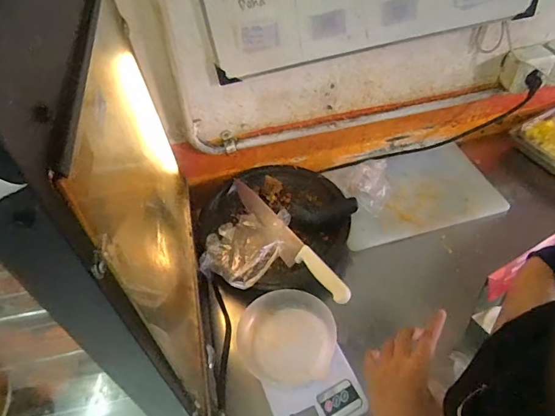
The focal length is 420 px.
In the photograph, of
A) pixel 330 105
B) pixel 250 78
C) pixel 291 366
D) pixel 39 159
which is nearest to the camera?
pixel 39 159

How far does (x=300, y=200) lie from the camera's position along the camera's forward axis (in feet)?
2.897

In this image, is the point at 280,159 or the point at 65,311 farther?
the point at 280,159

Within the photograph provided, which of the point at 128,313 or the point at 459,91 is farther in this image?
the point at 459,91

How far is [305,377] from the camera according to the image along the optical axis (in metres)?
0.645

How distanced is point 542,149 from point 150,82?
0.811 metres

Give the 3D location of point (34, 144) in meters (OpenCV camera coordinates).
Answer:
(-0.123, -0.032, 0.212)

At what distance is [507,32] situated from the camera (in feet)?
2.640

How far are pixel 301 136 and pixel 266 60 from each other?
0.189 metres

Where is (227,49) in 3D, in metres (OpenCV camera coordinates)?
(-0.086, -0.270, 0.713)

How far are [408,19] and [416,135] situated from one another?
290 mm

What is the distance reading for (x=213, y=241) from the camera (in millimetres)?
773

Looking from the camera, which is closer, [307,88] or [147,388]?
[147,388]

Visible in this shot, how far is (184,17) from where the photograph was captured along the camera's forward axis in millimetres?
665

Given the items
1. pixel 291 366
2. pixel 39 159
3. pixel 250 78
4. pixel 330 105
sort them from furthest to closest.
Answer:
pixel 330 105 > pixel 250 78 > pixel 291 366 > pixel 39 159

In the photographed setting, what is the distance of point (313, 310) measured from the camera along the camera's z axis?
70.6 cm

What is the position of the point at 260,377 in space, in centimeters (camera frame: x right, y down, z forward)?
(-2.7, 26.0, 64.3)

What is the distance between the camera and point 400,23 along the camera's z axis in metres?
0.742

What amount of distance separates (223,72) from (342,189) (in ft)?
1.108

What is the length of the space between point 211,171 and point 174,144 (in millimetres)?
119

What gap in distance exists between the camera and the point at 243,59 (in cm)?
72.8

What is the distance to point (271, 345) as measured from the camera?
671mm

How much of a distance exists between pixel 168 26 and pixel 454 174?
0.645 metres
